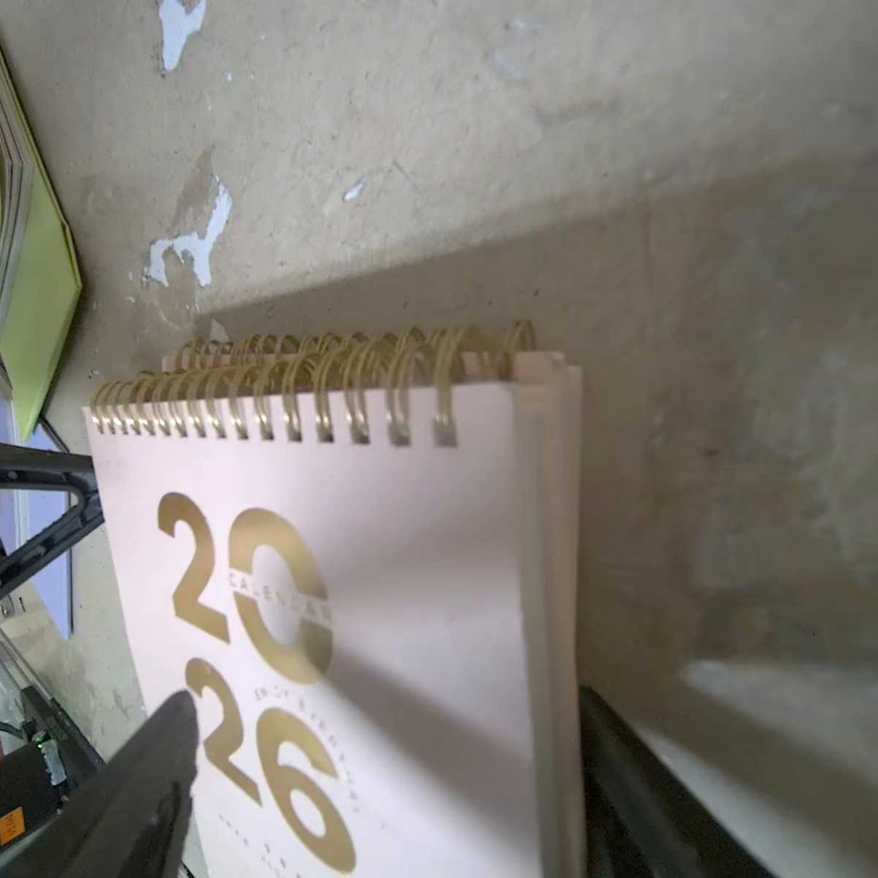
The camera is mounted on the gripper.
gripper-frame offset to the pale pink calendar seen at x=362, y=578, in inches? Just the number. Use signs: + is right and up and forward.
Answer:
-0.1, 1.1, 0.2
